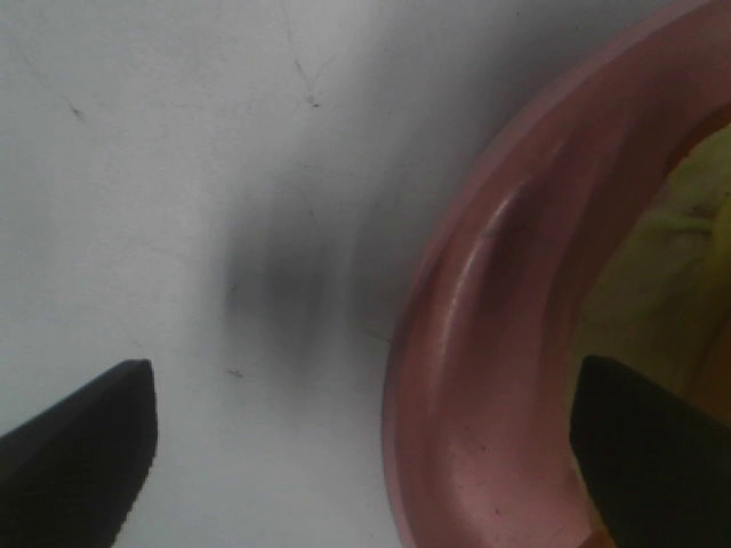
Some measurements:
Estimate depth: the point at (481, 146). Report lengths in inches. 6.0 in
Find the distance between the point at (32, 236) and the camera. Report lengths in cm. 15.5 cm
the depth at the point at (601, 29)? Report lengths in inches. 5.8 in
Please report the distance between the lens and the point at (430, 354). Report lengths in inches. 6.5 in
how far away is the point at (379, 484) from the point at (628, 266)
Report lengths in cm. 9.7 cm
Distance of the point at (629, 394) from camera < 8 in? yes
